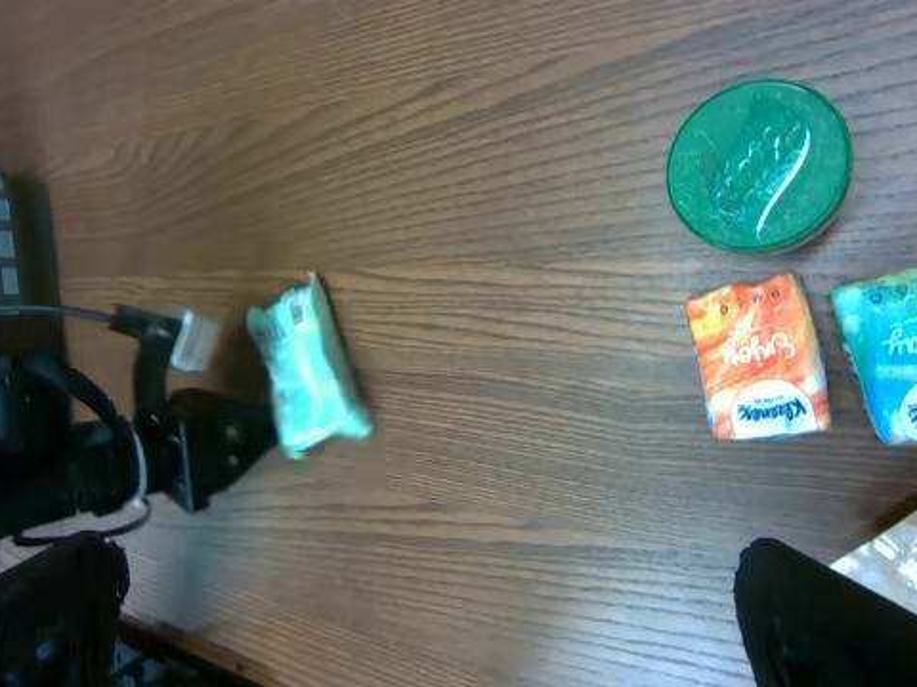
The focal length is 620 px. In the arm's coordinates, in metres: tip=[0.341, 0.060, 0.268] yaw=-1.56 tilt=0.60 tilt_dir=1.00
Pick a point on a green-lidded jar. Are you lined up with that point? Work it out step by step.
Green-lidded jar: pixel (763, 151)
Spot straight below the gripper: (698, 356)
Error right in the picture ≈ 0.030 m
Error up in the picture ≈ 0.091 m
Picture right, in the arm's axes = (cos(yaw), sin(yaw)) = (cos(-1.56), sin(-1.56)) = (0.011, -1.000)
Picture up, in the arm's axes = (-sin(yaw), cos(yaw)) = (1.000, 0.011)
Move = error right * picture right + error up * picture up = 0.030 * (0.011, -1.000) + 0.091 * (1.000, 0.011) = (0.091, -0.029) m
New position = tip + move = (0.341, 0.060) + (0.091, -0.029) = (0.432, 0.031) m
Distance to move = sqrt(0.091^2 + (-0.029)^2) = 0.096 m
Lined up (within 0.02 m)? 0.096 >= 0.02, so no
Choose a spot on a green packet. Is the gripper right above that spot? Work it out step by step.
Green packet: pixel (321, 411)
Spot straight below the gripper: (698, 356)
Error right in the picture ≈ -0.250 m
Error up in the picture ≈ -0.057 m
Picture right, in the arm's axes = (cos(yaw), sin(yaw)) = (cos(-1.56), sin(-1.56)) = (0.011, -1.000)
Picture up, in the arm's axes = (-sin(yaw), cos(yaw)) = (1.000, 0.011)
Move = error right * picture right + error up * picture up = -0.250 * (0.011, -1.000) + (-0.057) * (1.000, 0.011) = (-0.060, 0.249) m
New position = tip + move = (0.341, 0.060) + (-0.060, 0.249) = (0.281, 0.309) m
Distance to move = sqrt((-0.060)^2 + 0.249^2) = 0.256 m
Lined up (within 0.02 m)? 0.256 >= 0.02, so no
